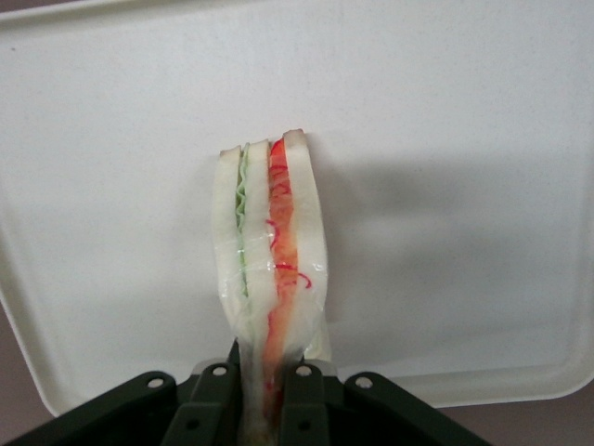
**Question:** How much distance separates the camera from the surface at (511, 136)? No need to be exact. Use a full sentence.
**Answer:** The surface at (511, 136) appears at a camera distance of 0.20 meters.

**Question:** Estimate the camera's range to the surface at (432, 15). No need to be exact. Use a full sentence.
**Answer:** The surface at (432, 15) has a depth from the camera of 0.18 meters.

**Question:** Tell me the distance between the surface at (516, 247) and the surface at (518, 192). No need to be exact. Use a full sentence.
**Answer:** A straight line from the surface at (516, 247) to the surface at (518, 192) would be 0.03 meters long.

**Question:** is the camera less than 0.16 meters away from the surface at (516, 247)
(yes/no)
**Answer:** no

**Question:** what depth is the surface at (62, 155) at
No need to be exact. Use a full sentence.
**Answer:** The surface at (62, 155) lies at roughly 0.21 meters from the camera.

**Question:** How far off is the surface at (72, 347) from whoever took this picture? No need to be exact. Use a full sentence.
**Answer:** From the lens, the surface at (72, 347) is about 0.25 meters away.

